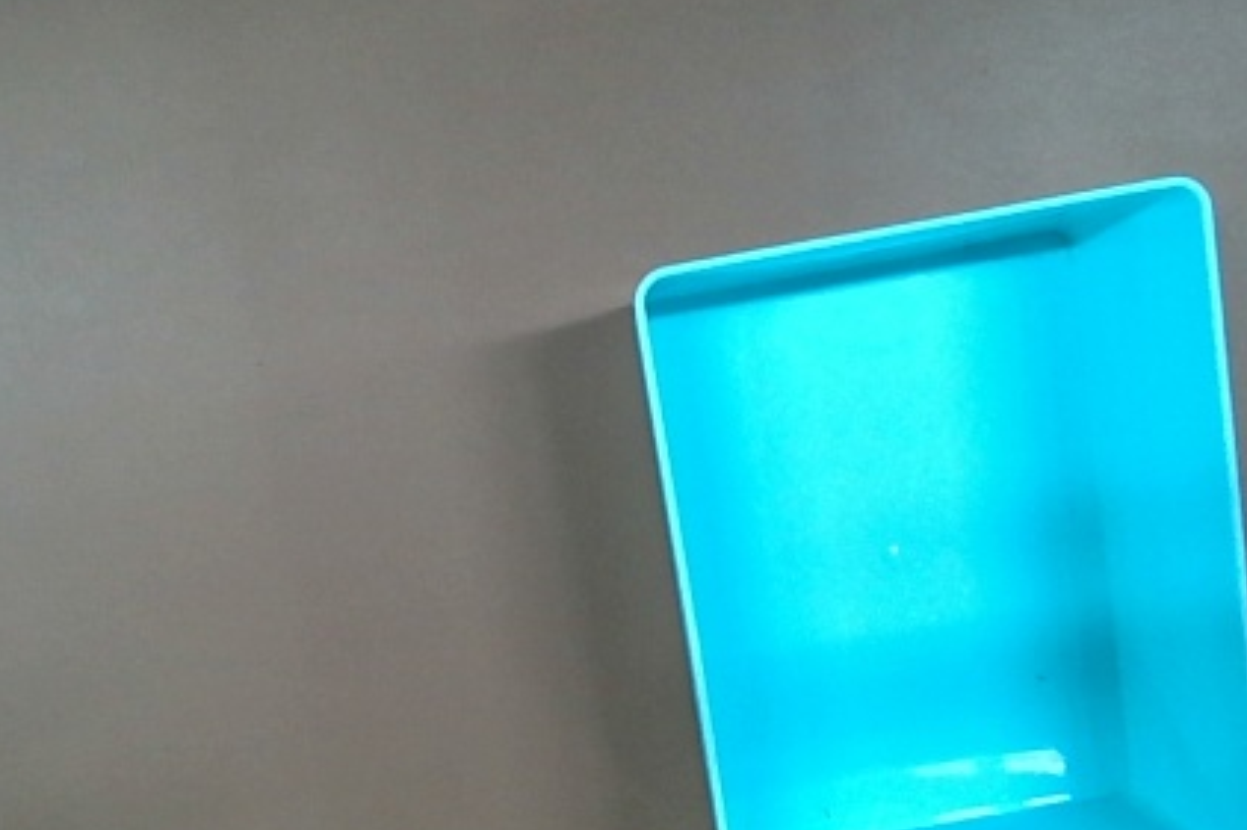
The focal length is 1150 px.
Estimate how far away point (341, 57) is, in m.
0.555
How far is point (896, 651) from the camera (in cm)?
58.7
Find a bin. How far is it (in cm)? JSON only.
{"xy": [958, 556], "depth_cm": 58.0}
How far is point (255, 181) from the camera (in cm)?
56.4
